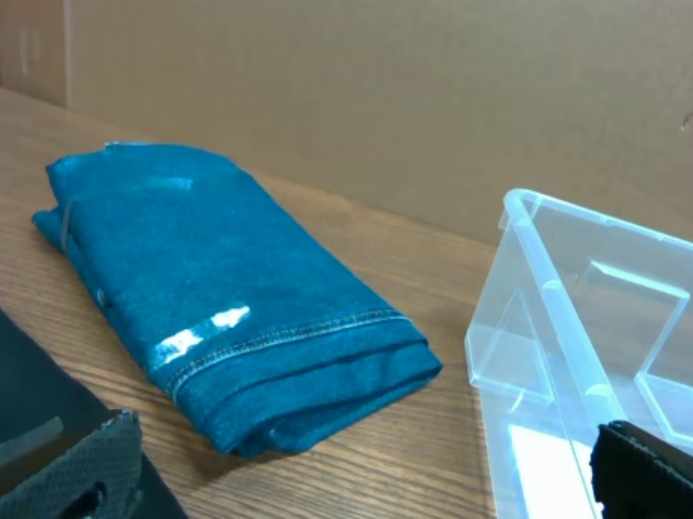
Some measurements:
sideways move to the blue jeans @ x=278, y=350 = Left by 5.5 cm
remaining stroke from the jaw tips to the blue jeans @ x=278, y=350 = 16.6 cm
